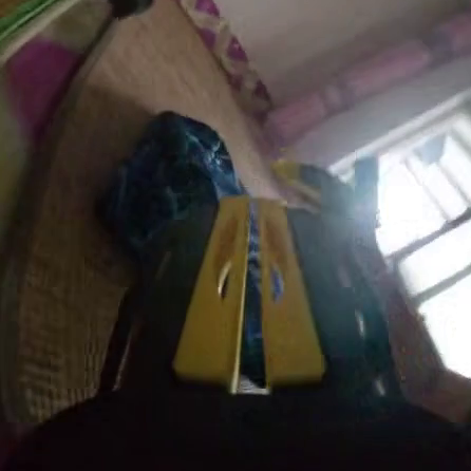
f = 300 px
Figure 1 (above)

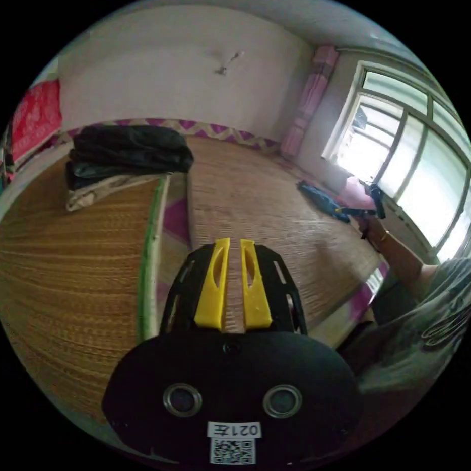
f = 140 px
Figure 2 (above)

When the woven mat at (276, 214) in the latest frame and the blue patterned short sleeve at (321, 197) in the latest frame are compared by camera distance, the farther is the blue patterned short sleeve.
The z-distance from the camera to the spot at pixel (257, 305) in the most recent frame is 0.07 m.
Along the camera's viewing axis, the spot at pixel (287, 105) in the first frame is 2.47 m out.
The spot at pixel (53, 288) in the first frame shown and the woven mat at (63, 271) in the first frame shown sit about 0.02 m from each other.
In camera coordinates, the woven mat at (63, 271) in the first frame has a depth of 0.23 m.
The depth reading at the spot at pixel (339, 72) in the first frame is 2.38 m.
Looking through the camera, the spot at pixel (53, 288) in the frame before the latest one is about 0.22 m away.
